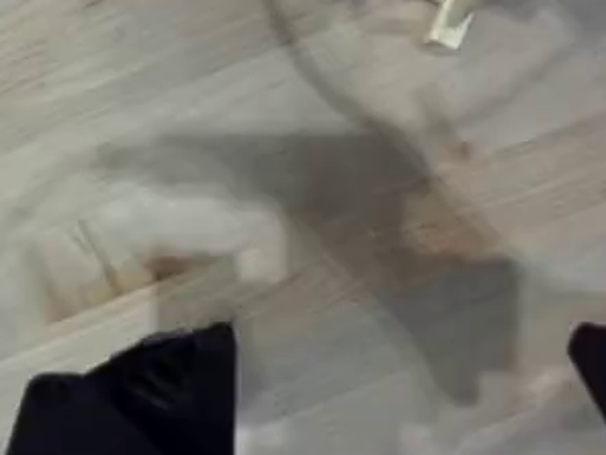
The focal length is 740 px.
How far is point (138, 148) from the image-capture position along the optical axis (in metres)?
0.388

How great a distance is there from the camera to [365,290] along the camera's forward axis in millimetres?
400

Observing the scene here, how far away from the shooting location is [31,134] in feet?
1.251

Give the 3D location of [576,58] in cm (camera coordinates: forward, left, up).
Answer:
(41.5, -14.2, 8.8)

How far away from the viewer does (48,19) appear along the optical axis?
38.4cm

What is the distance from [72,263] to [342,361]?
0.501 ft

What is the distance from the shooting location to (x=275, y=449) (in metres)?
0.393

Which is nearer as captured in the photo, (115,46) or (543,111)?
(115,46)

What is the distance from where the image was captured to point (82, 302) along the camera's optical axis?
0.383m

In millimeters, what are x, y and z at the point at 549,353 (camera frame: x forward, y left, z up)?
(411, -132, -68)

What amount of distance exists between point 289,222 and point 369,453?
132 mm

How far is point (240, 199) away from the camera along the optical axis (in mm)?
393

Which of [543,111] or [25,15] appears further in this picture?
[543,111]

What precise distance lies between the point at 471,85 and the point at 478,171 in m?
0.045

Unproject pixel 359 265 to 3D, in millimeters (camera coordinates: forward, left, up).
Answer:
(400, -29, -21)

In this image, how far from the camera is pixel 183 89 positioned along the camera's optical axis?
15.39 inches

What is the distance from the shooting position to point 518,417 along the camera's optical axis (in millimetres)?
409

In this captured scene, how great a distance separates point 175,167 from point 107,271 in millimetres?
65

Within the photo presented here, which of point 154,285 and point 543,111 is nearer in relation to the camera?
point 154,285

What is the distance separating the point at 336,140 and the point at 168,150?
0.088m

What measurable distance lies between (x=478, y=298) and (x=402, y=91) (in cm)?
11.7
